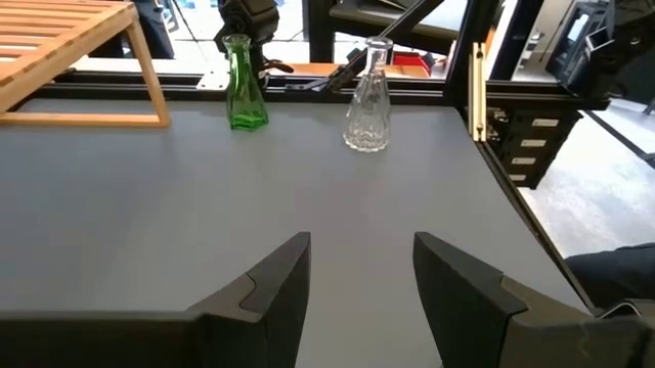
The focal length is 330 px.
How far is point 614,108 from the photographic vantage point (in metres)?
2.468

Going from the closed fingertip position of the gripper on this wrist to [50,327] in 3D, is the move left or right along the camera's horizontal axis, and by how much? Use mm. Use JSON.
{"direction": "left", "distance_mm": 40}

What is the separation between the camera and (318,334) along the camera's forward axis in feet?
0.907

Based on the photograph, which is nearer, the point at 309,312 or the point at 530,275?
the point at 309,312

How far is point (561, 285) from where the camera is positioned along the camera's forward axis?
0.319 metres

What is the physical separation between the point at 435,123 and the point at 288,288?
51.8 centimetres

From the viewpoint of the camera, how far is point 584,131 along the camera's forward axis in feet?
7.173

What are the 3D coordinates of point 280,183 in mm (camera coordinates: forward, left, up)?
(416, 62, 5)

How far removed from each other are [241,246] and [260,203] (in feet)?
0.212

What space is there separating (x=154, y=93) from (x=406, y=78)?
0.433m

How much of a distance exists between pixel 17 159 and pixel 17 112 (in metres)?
0.125

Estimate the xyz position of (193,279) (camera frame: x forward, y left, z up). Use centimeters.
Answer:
(31.0, 12.8, -8.7)

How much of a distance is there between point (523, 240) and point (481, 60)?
297mm

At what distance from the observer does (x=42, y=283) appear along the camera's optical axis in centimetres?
30.1

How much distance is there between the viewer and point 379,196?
405 millimetres

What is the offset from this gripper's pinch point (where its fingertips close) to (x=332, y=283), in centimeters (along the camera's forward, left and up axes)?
(20.3, 0.9, -7.2)

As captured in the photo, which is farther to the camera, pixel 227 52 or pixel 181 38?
pixel 181 38

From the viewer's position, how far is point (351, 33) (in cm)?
83.7

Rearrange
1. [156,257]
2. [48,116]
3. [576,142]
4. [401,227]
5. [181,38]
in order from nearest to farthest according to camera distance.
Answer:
[156,257] → [401,227] → [48,116] → [576,142] → [181,38]

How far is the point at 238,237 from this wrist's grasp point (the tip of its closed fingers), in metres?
0.264

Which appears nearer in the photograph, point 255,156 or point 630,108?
point 255,156

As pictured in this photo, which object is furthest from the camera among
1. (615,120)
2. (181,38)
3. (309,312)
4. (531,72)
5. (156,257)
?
(531,72)

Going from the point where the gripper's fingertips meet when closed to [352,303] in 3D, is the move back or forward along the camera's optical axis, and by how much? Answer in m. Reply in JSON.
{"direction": "forward", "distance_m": 0.190}

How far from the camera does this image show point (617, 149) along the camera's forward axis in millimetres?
2041

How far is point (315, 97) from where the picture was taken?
0.568 m

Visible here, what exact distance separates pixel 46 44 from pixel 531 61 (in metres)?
3.710

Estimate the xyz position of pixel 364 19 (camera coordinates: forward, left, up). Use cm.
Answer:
(79.5, -8.3, 40.4)
